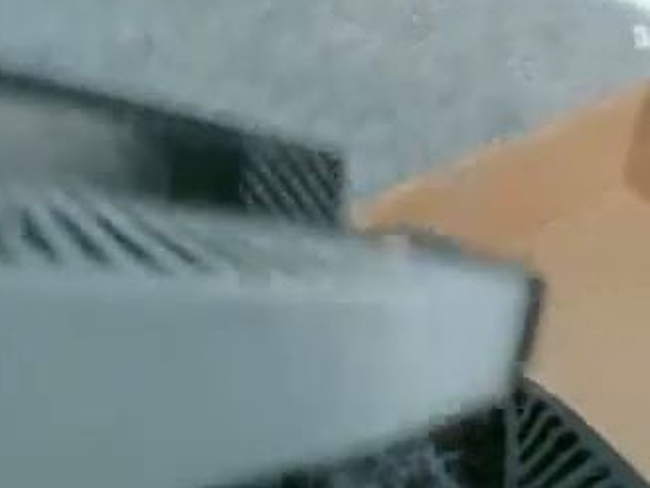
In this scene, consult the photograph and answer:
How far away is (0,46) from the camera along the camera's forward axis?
1.340 ft

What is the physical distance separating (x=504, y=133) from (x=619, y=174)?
5.5cm

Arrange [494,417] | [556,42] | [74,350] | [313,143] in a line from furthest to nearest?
[556,42]
[313,143]
[494,417]
[74,350]

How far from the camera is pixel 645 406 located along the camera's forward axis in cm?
27.3

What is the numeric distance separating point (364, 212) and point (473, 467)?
15.8 cm

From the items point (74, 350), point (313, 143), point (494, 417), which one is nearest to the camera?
point (74, 350)

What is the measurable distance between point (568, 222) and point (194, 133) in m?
0.242

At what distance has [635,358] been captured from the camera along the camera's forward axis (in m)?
0.287

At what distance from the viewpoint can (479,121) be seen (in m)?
0.386

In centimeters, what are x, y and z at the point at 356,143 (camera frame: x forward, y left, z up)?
(37.1, -1.3, 4.2)

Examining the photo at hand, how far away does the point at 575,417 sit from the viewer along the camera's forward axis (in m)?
0.108

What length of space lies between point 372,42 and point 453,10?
57 mm

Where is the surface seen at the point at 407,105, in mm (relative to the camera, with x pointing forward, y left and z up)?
(392, -36, 61)

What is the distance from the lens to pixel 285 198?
0.400 feet

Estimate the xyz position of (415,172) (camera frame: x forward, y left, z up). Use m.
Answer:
(0.358, -0.036, 0.029)

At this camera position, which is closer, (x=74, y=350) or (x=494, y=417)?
(x=74, y=350)

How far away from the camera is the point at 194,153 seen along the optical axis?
12.0 cm

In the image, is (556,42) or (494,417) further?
(556,42)

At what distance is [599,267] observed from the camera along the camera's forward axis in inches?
12.49

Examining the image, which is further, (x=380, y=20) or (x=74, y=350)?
(x=380, y=20)

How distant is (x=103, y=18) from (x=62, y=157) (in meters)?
0.338

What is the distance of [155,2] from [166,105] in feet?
0.285

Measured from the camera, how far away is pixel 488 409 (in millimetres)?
112
